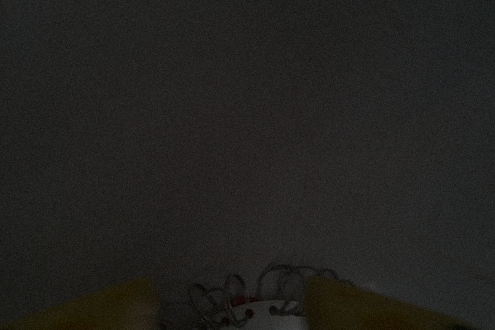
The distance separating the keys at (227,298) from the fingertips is 6.7 cm.
